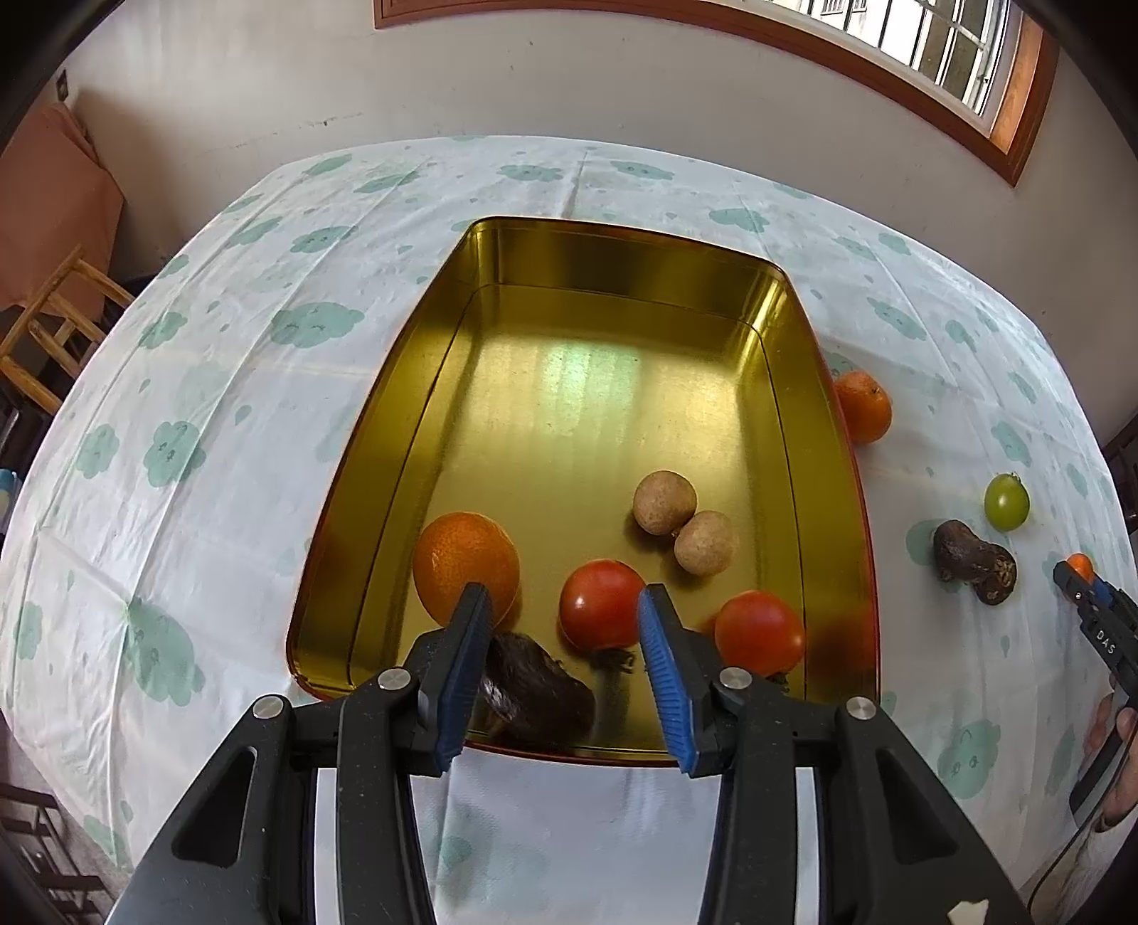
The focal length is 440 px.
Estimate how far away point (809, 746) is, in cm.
6.1
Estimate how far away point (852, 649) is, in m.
0.12
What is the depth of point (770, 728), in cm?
6.1
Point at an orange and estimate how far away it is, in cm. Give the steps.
Position in the image: (460, 547)
Edge pixels: (412, 571), (519, 565)
Size in the image = √((519 − 412)² + (571 − 565)²) = 107 px
Physical size ≈ 3.5 cm
Depth = focal length × physical size ÷ size in the image = 440 × 3.5 ÷ 107 = 14.4 cm
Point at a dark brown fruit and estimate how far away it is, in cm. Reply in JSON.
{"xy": [539, 701], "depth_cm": 10.7}
